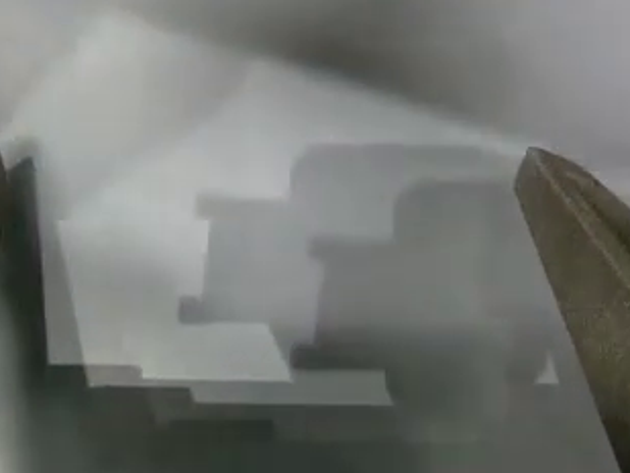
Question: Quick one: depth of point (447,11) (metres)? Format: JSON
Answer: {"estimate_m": 0.152}

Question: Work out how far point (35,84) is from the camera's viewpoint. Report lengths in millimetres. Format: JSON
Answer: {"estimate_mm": 140}

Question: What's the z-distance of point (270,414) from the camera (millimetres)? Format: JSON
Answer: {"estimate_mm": 124}

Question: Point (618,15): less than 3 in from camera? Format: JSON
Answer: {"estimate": false}

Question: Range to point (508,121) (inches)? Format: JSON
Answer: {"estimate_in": 5.7}

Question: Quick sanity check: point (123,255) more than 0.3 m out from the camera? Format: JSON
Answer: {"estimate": false}

